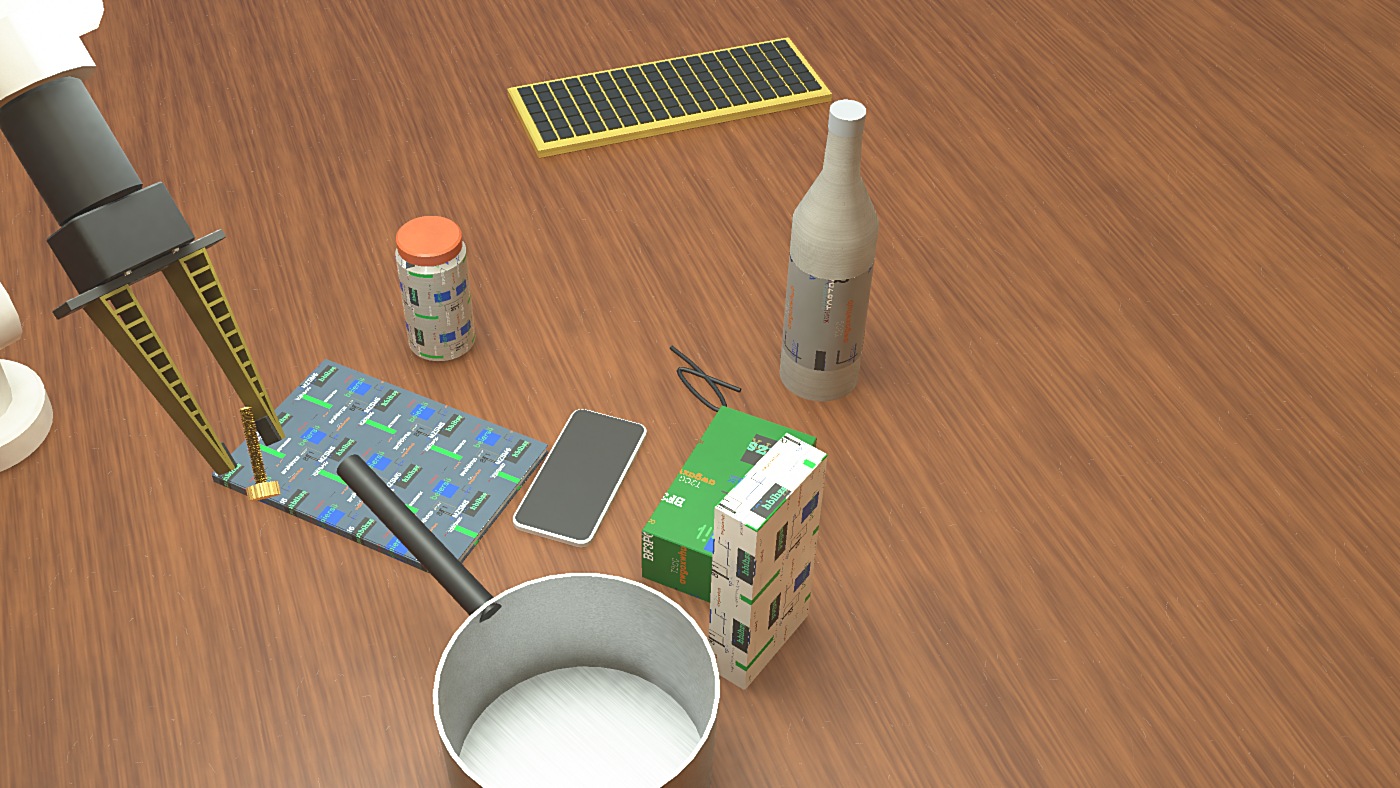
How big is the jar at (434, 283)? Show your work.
Physical span ≈ 14.1 cm
Endpoints: (425, 216), (446, 360)
Span in the image = √((446 - 425)² + (360 - 216)²) = 146 px
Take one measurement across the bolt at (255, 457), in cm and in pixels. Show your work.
Physical span ≈ 5.6 cm
Endpoints: (245, 408), (264, 498)
Span in the image = √((264 - 245)² + (498 - 408)²) = 92 px
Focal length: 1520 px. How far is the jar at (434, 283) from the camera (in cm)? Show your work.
Distance = focal length × physical span / span in the image = 1520 × 14.1 / 146 = 146.8 cm
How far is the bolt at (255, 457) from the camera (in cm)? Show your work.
Distance = focal length × physical span / span in the image = 1520 × 5.6 / 92 = 92.5 cm
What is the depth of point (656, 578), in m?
1.270
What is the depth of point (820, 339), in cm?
137.9
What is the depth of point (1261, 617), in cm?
126.4
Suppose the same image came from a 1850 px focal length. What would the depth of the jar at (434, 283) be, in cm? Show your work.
Distance = focal length × physical span / span in the image = 1850 × 14.1 / 146 = 178.7 cm
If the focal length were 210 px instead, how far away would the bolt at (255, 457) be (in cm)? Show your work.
Distance = focal length × physical span / span in the image = 210 × 5.6 / 92 = 12.8 cm
